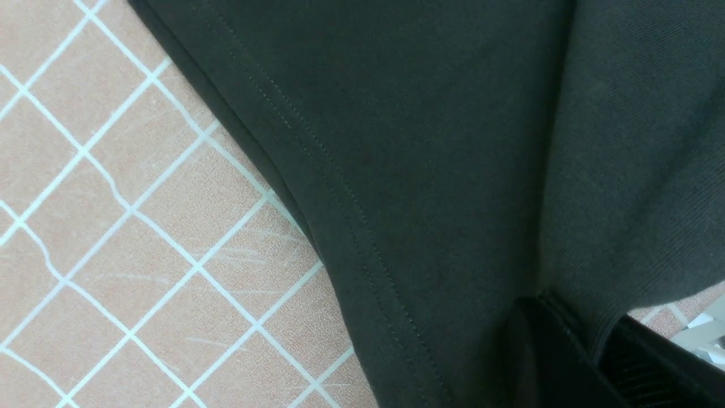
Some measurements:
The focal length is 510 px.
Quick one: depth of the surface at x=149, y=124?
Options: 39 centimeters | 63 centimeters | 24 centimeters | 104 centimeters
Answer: 24 centimeters
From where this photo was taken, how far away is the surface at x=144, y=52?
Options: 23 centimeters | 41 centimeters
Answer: 23 centimeters
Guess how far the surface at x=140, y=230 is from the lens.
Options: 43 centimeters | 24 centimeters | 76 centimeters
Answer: 24 centimeters
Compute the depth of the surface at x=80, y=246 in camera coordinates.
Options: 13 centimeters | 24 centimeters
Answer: 24 centimeters
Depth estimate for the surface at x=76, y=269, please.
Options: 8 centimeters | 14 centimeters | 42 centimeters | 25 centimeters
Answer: 25 centimeters
